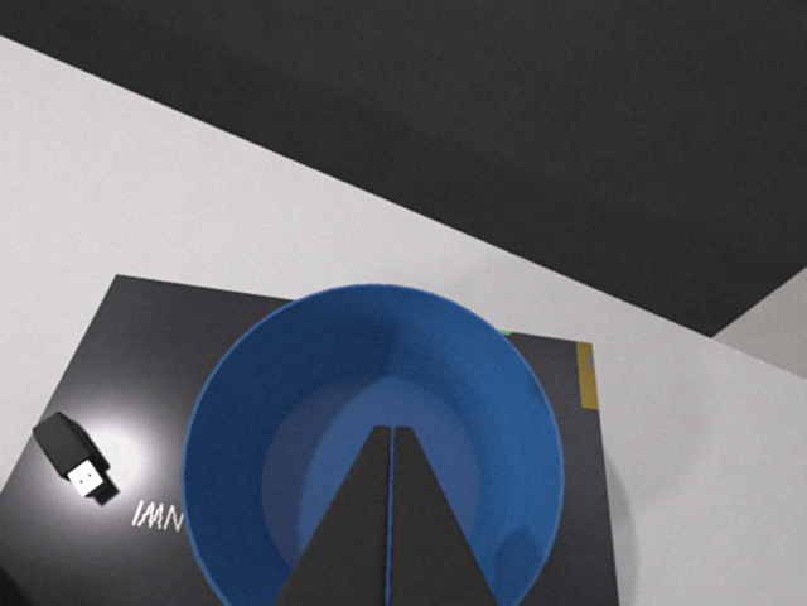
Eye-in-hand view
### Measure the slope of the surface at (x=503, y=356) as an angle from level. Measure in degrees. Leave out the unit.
85

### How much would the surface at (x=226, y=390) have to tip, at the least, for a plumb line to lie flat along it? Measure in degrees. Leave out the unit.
9

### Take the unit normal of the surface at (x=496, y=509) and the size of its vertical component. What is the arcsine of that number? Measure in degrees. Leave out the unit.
28

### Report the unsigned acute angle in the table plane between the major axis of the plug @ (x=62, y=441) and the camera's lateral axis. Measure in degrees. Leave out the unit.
44

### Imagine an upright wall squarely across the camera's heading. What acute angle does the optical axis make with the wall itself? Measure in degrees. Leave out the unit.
32

